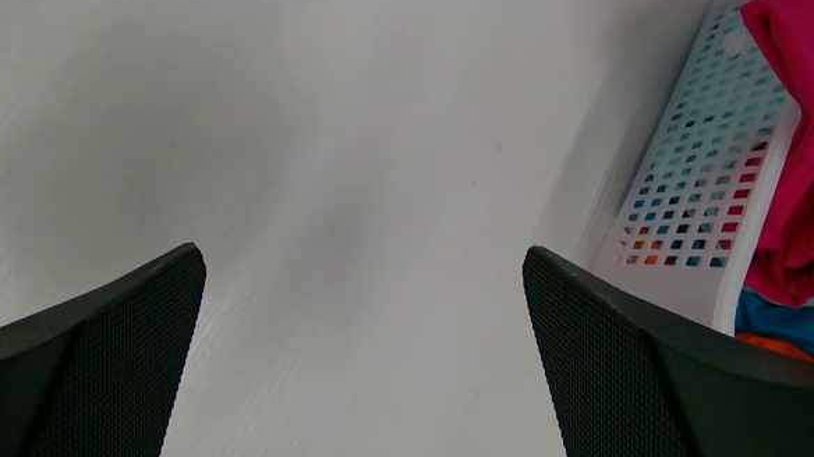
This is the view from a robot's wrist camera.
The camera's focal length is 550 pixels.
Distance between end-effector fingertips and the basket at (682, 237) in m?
About 0.239m.
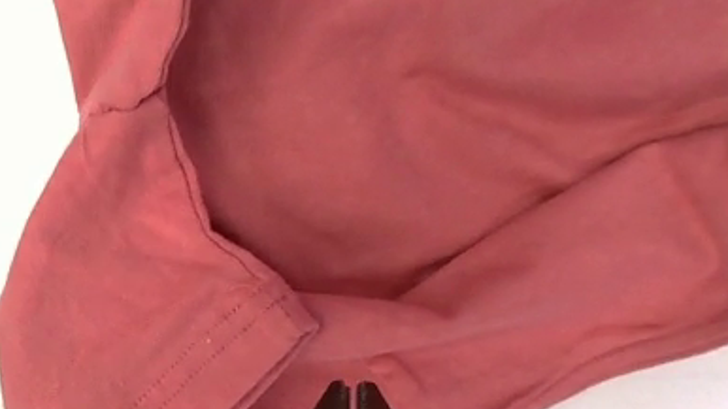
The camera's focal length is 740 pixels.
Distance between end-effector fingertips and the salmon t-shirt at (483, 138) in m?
About 0.121m.
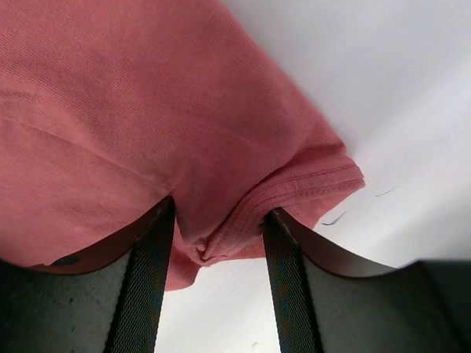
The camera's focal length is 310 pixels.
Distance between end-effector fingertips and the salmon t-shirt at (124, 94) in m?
About 0.065m.
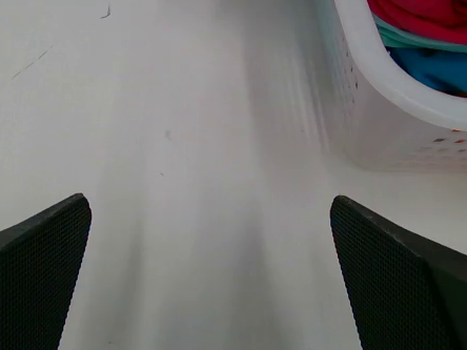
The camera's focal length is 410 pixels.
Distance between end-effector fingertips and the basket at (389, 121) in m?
About 0.095m.
